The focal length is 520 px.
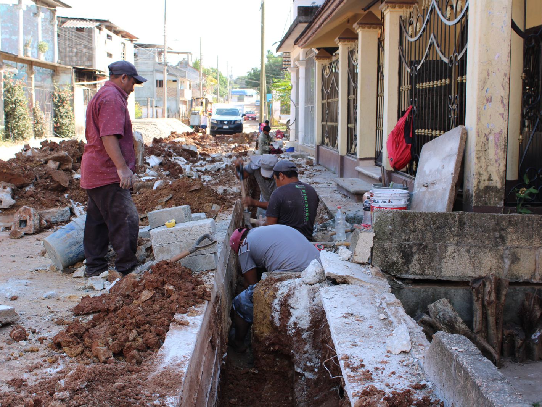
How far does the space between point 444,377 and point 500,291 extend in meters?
1.89

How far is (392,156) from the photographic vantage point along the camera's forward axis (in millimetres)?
6526

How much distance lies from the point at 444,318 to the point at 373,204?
147cm

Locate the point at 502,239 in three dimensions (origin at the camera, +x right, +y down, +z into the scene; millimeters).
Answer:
(1821, 286, 4119)

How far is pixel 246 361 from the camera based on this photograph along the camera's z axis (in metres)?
4.71

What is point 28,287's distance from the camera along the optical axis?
169 inches

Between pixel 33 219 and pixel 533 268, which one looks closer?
pixel 533 268

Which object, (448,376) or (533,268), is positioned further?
(533,268)

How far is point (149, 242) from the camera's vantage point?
5.17 m

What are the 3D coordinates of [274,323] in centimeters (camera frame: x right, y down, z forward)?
(2, 95, 415)

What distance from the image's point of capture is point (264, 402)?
13.5 feet

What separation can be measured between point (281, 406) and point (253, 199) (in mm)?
3113

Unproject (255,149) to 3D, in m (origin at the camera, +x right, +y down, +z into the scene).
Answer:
(-0.53, -1.85, 18.05)

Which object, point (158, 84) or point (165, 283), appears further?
point (158, 84)

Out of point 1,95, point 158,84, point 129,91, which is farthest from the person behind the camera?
point 158,84

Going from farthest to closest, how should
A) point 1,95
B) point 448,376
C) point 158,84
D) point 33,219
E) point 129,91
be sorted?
point 158,84 > point 1,95 > point 33,219 > point 129,91 > point 448,376

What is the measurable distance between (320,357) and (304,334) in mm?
232

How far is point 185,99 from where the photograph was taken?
55.5m

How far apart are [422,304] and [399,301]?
94cm

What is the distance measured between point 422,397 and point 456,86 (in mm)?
3836

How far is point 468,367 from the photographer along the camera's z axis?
7.07 ft

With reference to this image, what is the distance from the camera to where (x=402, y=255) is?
4.19 metres

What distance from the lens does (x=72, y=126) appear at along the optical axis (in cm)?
2448
